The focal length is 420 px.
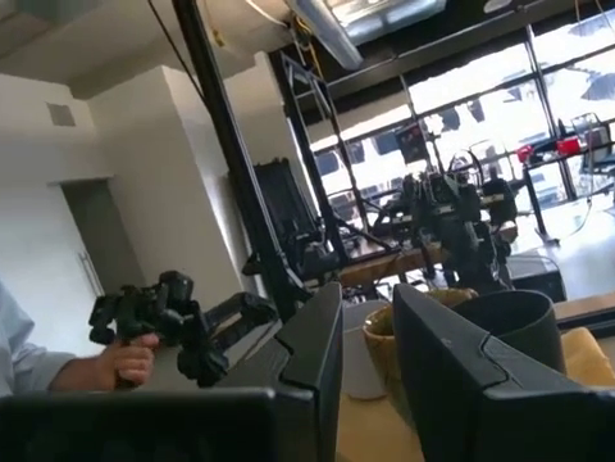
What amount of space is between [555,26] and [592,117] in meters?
1.129

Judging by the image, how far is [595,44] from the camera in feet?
14.428

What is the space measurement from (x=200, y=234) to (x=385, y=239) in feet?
10.624

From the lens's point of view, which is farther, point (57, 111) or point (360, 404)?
point (57, 111)

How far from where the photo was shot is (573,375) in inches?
22.08

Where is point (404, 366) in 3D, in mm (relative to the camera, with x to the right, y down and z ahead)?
(23, 31, 95)

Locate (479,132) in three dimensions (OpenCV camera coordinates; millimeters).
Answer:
(2123, -1203, 4957)

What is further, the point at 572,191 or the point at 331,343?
the point at 572,191

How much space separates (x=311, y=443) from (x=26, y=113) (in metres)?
5.388

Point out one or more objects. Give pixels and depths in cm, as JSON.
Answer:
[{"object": "mugs", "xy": [373, 347], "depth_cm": 35.2}]

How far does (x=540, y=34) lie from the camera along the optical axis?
458.5cm

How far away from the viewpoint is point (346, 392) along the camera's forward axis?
0.487 m

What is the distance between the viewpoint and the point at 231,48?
16.420ft

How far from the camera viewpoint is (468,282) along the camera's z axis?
0.705 m

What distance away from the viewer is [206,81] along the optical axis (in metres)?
0.794

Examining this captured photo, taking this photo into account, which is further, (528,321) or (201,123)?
(201,123)

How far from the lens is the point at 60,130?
472.1 cm

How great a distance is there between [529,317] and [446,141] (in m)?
5.224
